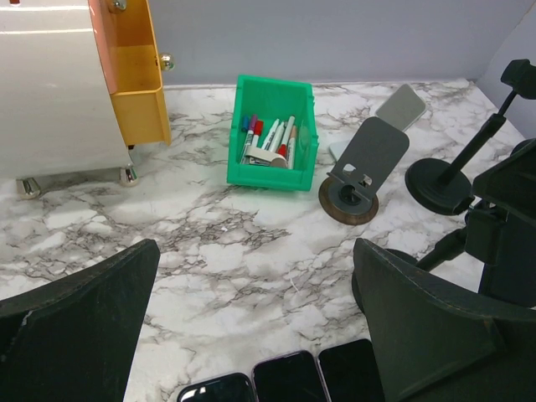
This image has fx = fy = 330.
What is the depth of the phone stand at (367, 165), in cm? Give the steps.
True size ≈ 14.9 cm
Endpoints: (337, 219), (390, 125)
Size in the image = √((390 − 337)² + (219 − 125)²) = 108 px
Depth = focal length × true size / size in the image = 330 × 14.9 / 108 = 45.5 cm
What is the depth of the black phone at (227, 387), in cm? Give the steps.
True size ≈ 6.6 cm
Endpoints: (186, 387), (251, 387)
Size in the image = 251 − 186 = 65 px
Depth = focal length × true size / size in the image = 330 × 6.6 / 65 = 33.5 cm
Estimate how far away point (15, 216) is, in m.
0.41
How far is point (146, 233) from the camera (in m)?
0.43
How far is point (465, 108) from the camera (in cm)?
70.0
